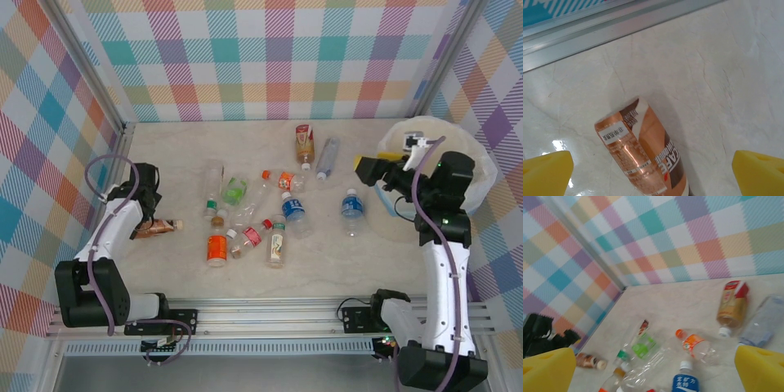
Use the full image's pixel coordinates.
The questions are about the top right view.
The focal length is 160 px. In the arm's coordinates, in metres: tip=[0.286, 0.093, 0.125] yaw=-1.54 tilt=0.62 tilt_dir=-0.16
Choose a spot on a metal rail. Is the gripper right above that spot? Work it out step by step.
Metal rail: at (605, 28)
Spot straight below the gripper: (644, 146)
Error right in the picture: about -0.049 m
Error up in the picture: about 0.155 m
Picture right, in the arm's axes = (cos(yaw), sin(yaw)) = (cos(-1.54), sin(-1.54)) = (0.031, -1.000)
Picture up, in the arm's axes = (-sin(yaw), cos(yaw)) = (1.000, 0.031)
Move = error right * picture right + error up * picture up = -0.049 * (0.031, -1.000) + 0.155 * (1.000, 0.031) = (0.153, 0.054) m
Target = tip + move = (0.286, 0.093) + (0.153, 0.054) = (0.439, 0.147) m
Distance to move = sqrt(0.153^2 + 0.054^2) = 0.162 m
Lined up (within 0.02 m)? 0.162 >= 0.02, so no
